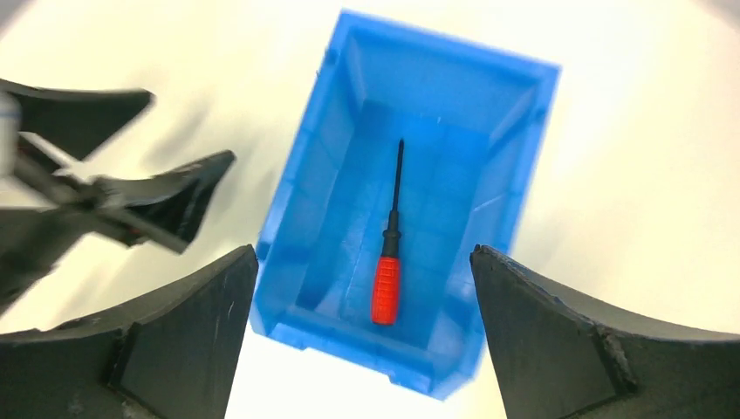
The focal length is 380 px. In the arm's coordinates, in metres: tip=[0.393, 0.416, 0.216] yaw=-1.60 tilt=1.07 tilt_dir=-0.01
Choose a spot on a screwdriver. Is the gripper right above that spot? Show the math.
Screwdriver: pixel (387, 290)
Going straight down, the gripper lands at: (375, 268)
Gap right in the image ~ 0.010 m
Gap up in the image ~ -0.018 m
Image right, in the arm's axes = (cos(yaw), sin(yaw)) = (cos(-1.60), sin(-1.60)) = (-0.029, -1.000)
Image up, in the arm's axes = (-sin(yaw), cos(yaw)) = (1.000, -0.029)
Move = gap right * image right + gap up * image up = 0.010 * (-0.029, -1.000) + (-0.018) * (1.000, -0.029) = (-0.018, -0.009) m
New position = tip + move = (0.393, 0.416) + (-0.018, -0.009) = (0.375, 0.407) m
Length of the move = sqrt((-0.018)**2 + (-0.009)**2) = 0.02012 m
Lined up (within 0.02 m)? 0.02012 >= 0.02, so no
